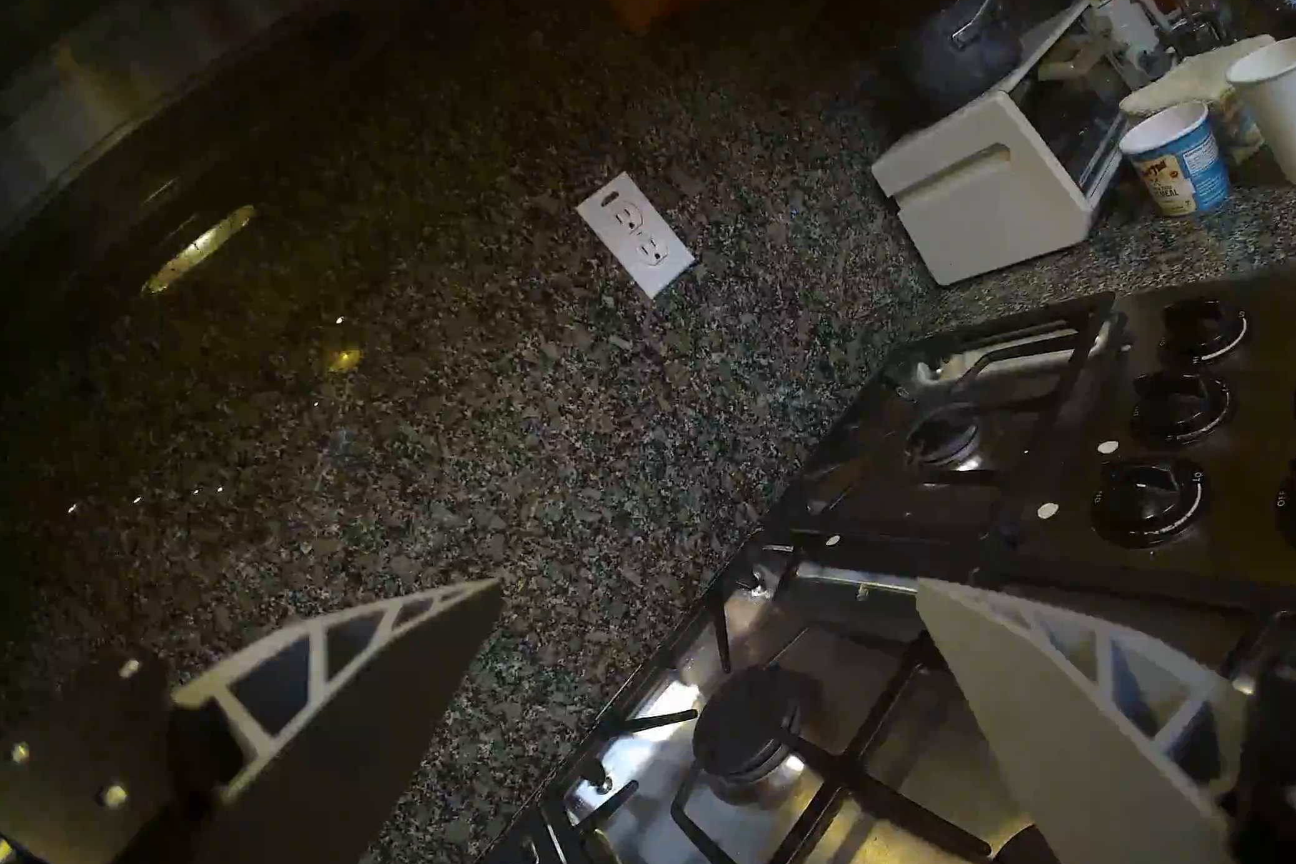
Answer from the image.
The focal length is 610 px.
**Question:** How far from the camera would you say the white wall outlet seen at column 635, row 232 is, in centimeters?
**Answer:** I'd estimate 59.3 cm.

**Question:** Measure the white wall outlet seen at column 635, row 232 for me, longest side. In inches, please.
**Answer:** around 4.5 in

